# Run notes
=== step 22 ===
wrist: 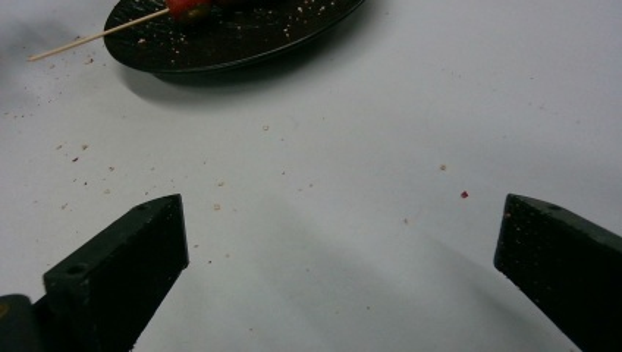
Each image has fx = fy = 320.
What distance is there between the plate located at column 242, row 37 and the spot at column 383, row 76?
9.7 cm
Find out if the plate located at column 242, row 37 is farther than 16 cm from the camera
yes
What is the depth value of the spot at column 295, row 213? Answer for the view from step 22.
13.8 cm
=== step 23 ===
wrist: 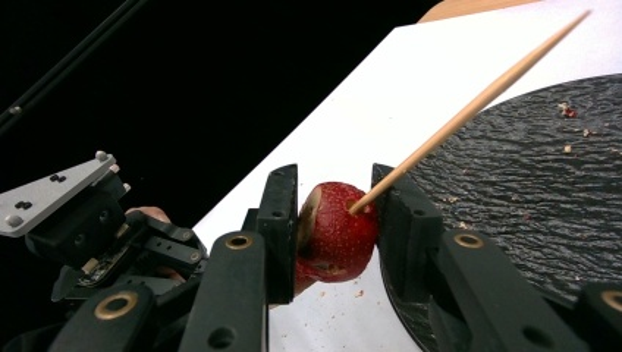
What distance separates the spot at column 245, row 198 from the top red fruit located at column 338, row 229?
41.9 cm
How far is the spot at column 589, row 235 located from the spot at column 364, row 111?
30.5 cm
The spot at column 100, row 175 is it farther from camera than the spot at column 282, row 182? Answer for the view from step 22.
yes
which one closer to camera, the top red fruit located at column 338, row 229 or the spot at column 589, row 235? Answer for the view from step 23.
the top red fruit located at column 338, row 229
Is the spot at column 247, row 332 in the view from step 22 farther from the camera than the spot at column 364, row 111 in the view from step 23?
no
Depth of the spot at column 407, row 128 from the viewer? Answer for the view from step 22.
15.4 cm
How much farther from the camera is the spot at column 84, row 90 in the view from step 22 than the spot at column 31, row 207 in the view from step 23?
6.2 cm
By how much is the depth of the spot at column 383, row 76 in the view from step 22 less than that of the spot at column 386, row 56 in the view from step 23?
32.5 cm
